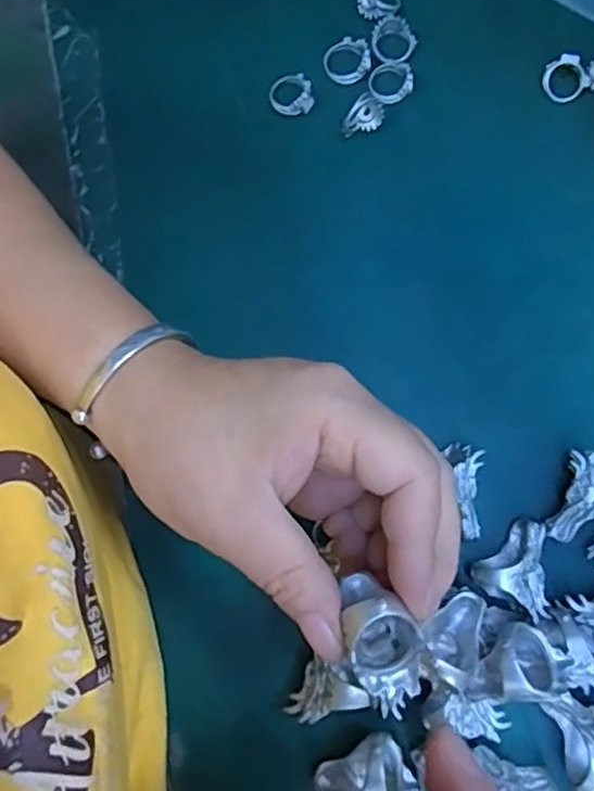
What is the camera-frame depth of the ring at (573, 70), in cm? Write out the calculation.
Edge pixels: (564, 53), (564, 104)
Physical size across the line of sight ≈ 2.6 cm
Size in pixels = 104 - 53 = 51 px
Focal length ≈ 650 px
Depth = focal length × physical size / size in pixels = 650 × 2.6 / 51 = 33.1 cm
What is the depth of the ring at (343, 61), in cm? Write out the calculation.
Edge pixels: (322, 62), (371, 62)
Physical size across the line of sight ≈ 2.5 cm
Size in pixels = 371 - 322 = 49 px
Depth = focal length × physical size / size in pixels = 650 × 2.5 / 49 = 33.2 cm
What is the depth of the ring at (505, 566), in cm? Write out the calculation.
Edge pixels: (534, 521), (534, 622)
Physical size across the line of sight ≈ 4.2 cm
Size in pixels = 622 - 521 = 101 px
Depth = focal length × physical size / size in pixels = 650 × 4.2 / 101 = 27.0 cm
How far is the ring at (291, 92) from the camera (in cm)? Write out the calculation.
Edge pixels: (268, 97), (314, 97)
Physical size across the line of sight ≈ 2.3 cm
Size in pixels = 314 - 268 = 46 px
Depth = focal length × physical size / size in pixels = 650 × 2.3 / 46 = 32.5 cm
